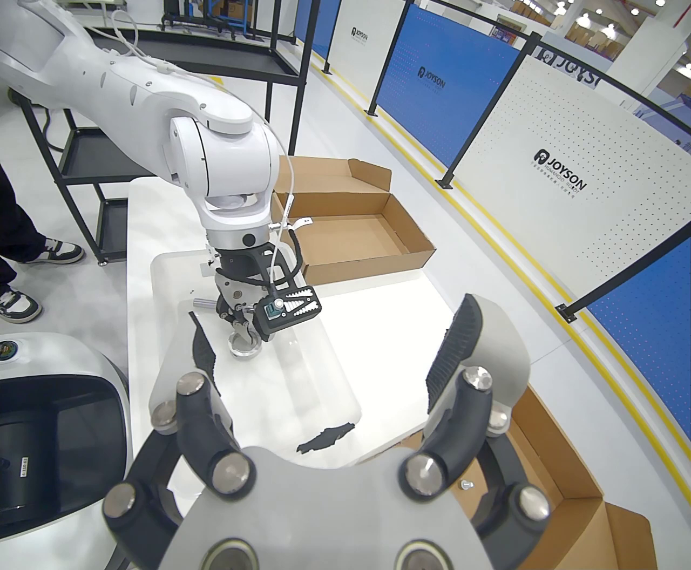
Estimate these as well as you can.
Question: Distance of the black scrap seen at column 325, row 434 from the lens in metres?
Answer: 0.289 m

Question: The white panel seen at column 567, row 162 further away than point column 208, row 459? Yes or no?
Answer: Yes

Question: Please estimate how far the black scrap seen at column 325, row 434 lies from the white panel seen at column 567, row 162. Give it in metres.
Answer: 2.424 m

